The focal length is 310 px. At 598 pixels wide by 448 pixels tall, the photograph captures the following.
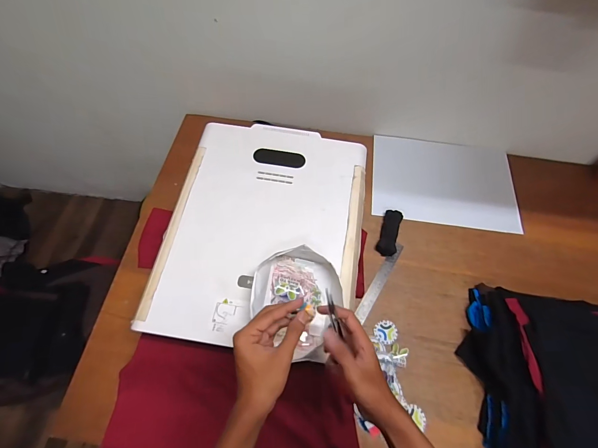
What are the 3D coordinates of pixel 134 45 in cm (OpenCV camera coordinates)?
(-100.7, -109.3, 191.0)

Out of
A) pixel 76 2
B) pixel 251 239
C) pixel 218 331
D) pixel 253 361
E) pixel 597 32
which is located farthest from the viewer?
pixel 76 2

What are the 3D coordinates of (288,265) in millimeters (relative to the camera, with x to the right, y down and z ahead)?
(-21, 81, 616)

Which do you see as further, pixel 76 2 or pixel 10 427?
pixel 76 2

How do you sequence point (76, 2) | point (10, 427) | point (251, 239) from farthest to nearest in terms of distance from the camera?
point (76, 2) → point (10, 427) → point (251, 239)

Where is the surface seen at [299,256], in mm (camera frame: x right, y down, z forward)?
(1, 64, 605)

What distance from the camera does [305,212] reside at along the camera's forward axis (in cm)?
69.0

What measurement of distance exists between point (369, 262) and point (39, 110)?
201.2 centimetres

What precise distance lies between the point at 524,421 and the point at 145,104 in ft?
7.635

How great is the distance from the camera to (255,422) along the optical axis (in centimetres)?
36.5

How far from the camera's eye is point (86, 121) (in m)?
1.812

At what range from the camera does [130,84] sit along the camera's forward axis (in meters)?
1.981

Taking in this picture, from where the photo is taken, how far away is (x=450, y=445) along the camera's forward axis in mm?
655

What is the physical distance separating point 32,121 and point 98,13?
70.9 cm

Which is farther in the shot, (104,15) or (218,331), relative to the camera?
(104,15)

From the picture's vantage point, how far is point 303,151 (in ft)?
2.436

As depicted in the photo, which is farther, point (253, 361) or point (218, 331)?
point (218, 331)

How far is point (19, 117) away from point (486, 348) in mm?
2346

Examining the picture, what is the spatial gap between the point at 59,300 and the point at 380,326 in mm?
925

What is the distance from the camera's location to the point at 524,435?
57.6 centimetres

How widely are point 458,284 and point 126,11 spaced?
2230 mm

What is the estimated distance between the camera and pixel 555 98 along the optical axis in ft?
3.337

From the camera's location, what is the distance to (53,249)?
5.504 feet
